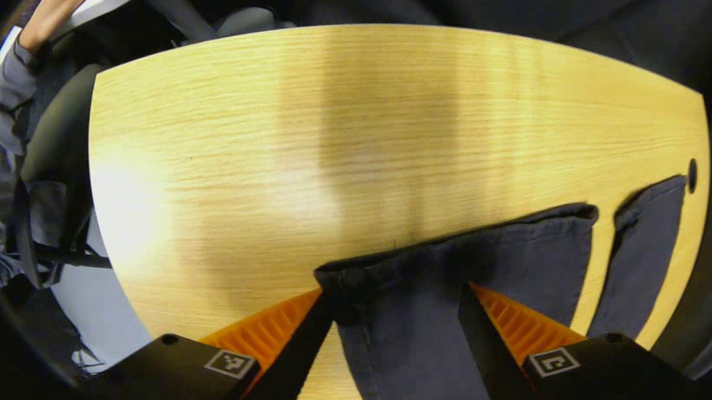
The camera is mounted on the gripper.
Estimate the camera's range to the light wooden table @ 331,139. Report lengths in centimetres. about 12.6 cm
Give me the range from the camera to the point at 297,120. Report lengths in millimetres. about 123 mm
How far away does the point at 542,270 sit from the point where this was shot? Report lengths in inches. about 5.8 in
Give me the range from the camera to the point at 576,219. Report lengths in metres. about 0.143 m
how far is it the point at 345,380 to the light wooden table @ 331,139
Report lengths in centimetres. about 17.5 cm
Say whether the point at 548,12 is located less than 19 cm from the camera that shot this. no
